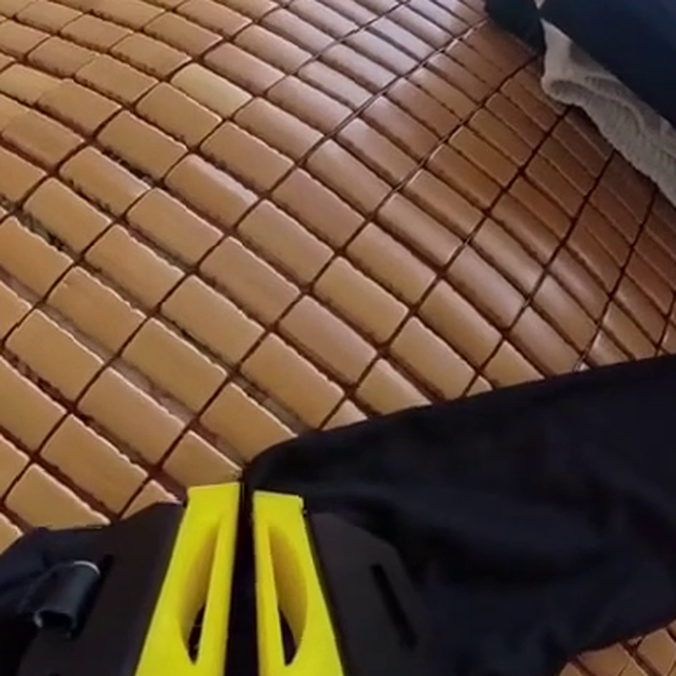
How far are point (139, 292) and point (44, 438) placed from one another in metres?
0.082

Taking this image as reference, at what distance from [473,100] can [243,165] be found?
179mm

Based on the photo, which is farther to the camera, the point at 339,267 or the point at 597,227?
the point at 597,227

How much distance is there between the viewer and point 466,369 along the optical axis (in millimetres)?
263

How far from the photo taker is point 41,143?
0.791 ft

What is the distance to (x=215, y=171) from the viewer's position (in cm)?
26.1

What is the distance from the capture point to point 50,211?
0.230 metres

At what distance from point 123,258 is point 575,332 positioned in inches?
10.13

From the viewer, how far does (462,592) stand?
0.682 ft

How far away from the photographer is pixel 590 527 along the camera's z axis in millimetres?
235

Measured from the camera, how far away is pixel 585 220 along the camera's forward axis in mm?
332

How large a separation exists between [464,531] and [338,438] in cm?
7.3

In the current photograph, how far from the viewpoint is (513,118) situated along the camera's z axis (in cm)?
34.4

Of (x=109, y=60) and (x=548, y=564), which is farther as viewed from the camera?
(x=109, y=60)

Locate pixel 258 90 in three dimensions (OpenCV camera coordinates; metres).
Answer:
(-0.041, -0.152, 0.288)

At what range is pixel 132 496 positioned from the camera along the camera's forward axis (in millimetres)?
196

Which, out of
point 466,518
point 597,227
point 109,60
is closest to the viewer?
point 466,518

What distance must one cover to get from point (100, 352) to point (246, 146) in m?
0.139

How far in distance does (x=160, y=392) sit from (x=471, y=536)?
0.519ft

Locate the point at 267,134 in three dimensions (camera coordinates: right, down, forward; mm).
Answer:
(-36, -118, 277)

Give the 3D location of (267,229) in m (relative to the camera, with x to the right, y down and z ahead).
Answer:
(-0.034, -0.057, 0.257)

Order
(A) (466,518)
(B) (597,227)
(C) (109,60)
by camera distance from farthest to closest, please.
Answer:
(B) (597,227)
(C) (109,60)
(A) (466,518)

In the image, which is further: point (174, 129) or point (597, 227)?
point (597, 227)
